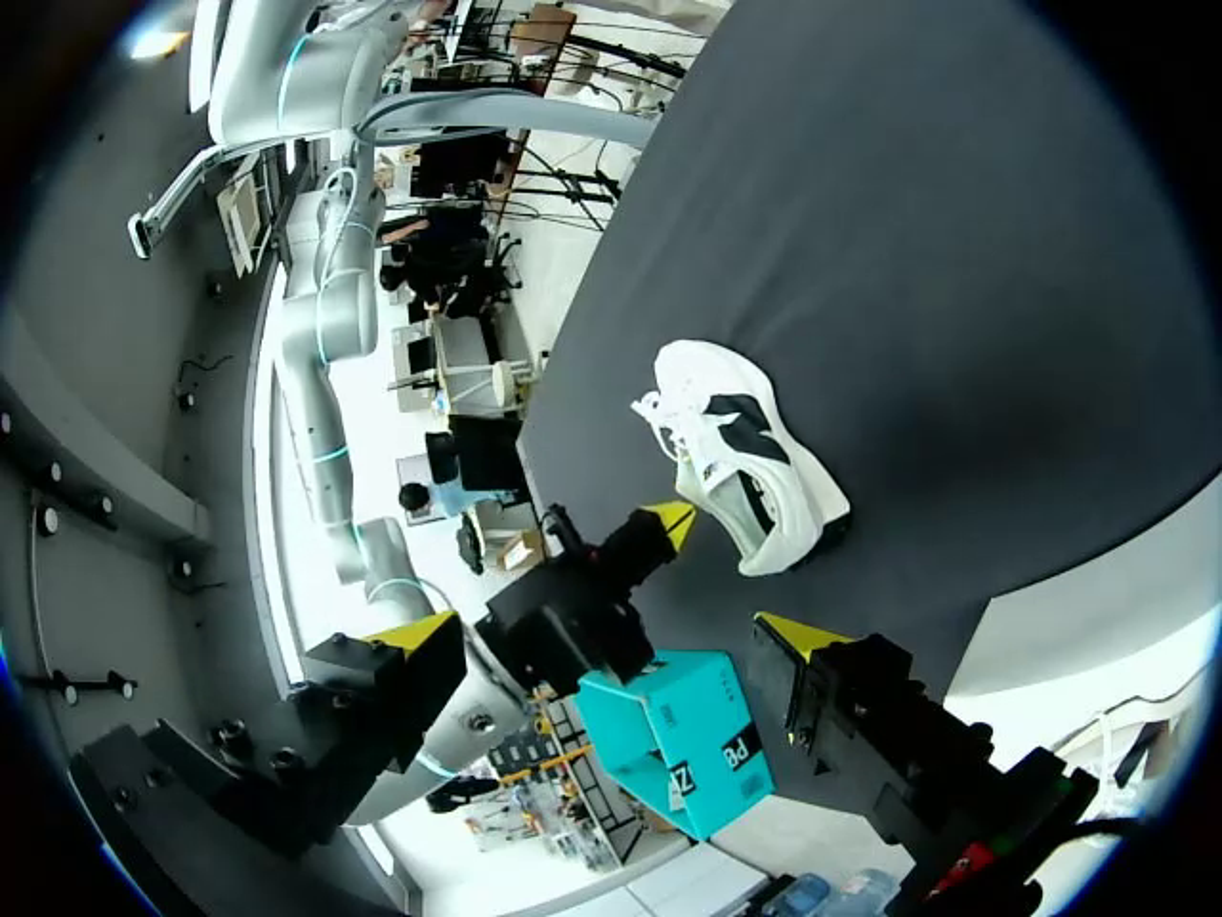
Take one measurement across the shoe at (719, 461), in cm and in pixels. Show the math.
Physical span ≈ 12.6 cm
Edge pixels: (676, 490), (780, 422)
Apparent span = √((780 - 676)² + (490 - 422)²) = 124 px
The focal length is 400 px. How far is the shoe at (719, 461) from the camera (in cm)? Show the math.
Depth = focal length · physical span / apparent span = 400 · 12.6 / 124 = 40.6 cm
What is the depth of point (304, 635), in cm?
237.5
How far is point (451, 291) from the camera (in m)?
3.137
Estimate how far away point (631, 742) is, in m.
0.790
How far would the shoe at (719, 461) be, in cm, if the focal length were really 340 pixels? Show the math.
Depth = focal length · physical span / apparent span = 340 · 12.6 / 124 = 34.5 cm
